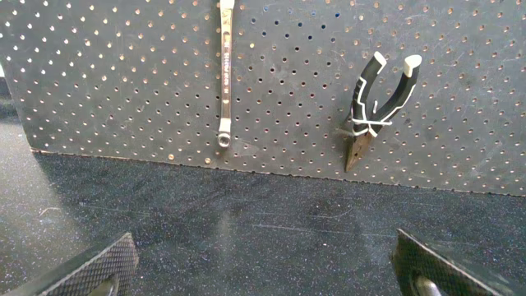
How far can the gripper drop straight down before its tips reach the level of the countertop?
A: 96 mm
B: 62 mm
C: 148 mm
C
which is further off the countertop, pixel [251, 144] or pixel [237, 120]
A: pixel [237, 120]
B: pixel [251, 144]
A
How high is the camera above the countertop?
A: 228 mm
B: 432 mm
A
